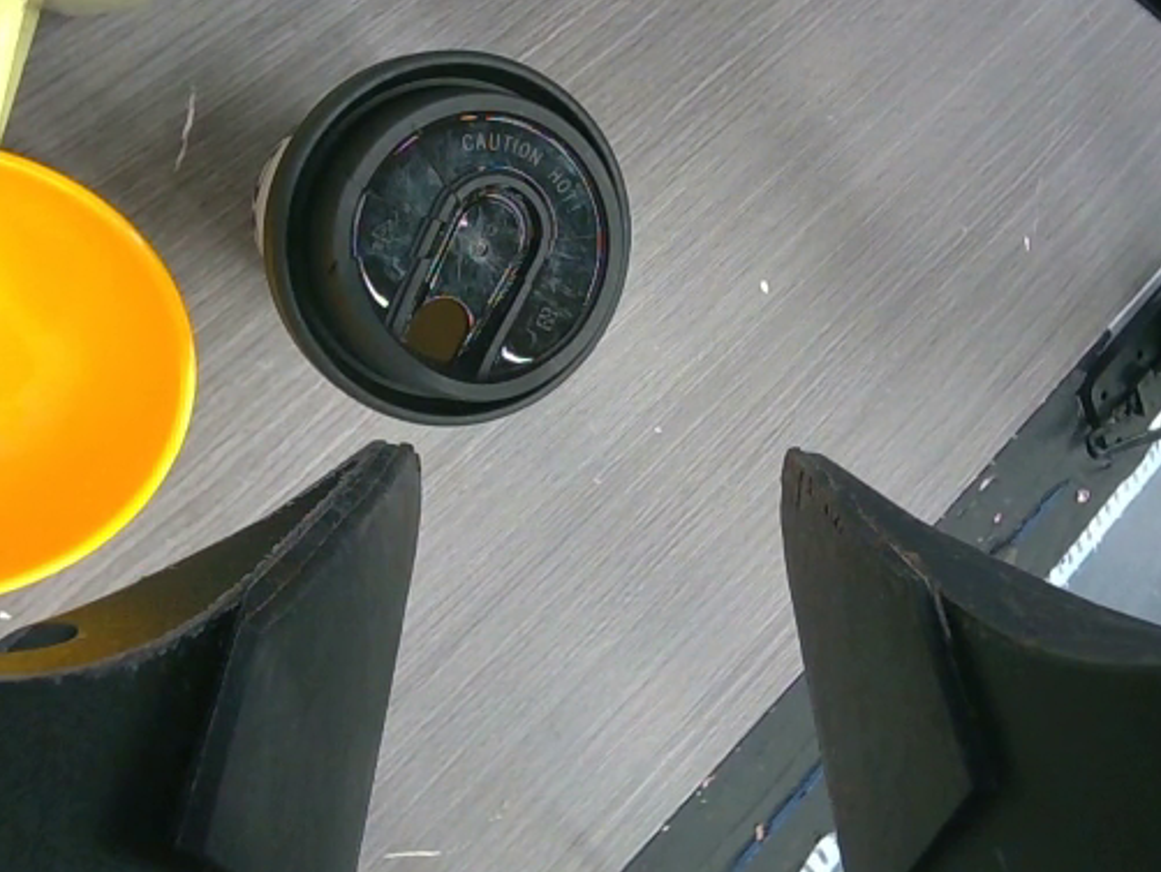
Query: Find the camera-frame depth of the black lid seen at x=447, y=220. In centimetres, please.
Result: approximately 20.0 cm
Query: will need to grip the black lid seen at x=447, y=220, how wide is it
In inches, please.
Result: approximately 3.4 in
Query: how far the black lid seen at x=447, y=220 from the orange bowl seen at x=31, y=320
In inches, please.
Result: approximately 5.2 in
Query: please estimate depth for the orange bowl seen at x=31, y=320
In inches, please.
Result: approximately 9.7 in
